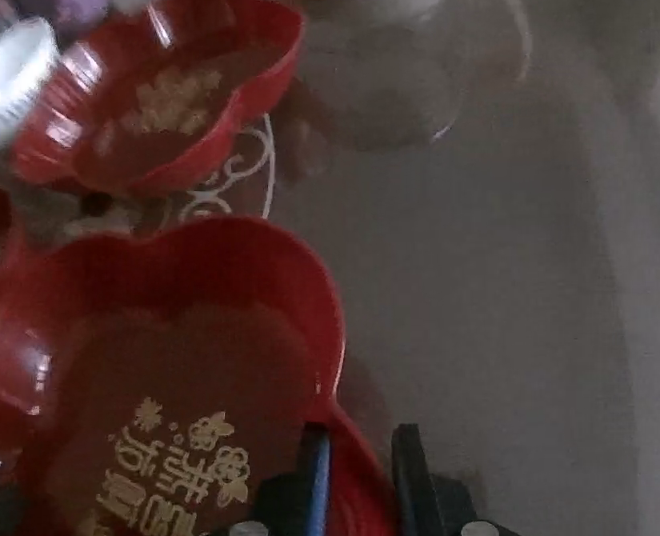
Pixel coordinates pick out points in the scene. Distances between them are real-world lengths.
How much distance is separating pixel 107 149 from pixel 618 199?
0.285 m

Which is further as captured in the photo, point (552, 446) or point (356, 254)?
point (356, 254)

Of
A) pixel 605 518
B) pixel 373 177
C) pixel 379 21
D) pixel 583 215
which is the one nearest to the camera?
pixel 605 518

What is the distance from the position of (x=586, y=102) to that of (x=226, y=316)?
0.706ft

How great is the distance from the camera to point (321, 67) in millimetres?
278

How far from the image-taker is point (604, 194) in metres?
0.206

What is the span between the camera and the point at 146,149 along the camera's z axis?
270 millimetres

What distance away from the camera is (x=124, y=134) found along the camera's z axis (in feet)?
0.923

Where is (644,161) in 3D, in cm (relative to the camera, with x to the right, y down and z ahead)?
(15.8, -5.8, 21.0)

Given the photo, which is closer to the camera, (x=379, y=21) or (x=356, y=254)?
(x=356, y=254)

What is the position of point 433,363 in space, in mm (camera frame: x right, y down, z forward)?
(40, 37, 187)

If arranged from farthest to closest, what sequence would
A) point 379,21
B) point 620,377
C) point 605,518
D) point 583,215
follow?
point 379,21 → point 583,215 → point 620,377 → point 605,518

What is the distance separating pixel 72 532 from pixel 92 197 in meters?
0.190

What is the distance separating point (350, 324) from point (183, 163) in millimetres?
102

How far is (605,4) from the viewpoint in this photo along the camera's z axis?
0.272 m

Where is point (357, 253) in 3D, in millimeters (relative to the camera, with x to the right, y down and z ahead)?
(12, -7, 216)

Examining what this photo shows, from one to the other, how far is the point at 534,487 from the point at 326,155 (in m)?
0.180

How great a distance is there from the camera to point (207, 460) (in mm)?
156

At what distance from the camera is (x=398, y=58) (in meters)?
0.270

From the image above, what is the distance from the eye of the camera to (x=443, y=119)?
0.796ft

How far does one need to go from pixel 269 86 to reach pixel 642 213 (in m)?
0.191

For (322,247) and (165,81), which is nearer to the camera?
(322,247)

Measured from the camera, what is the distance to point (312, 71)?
27.8 centimetres
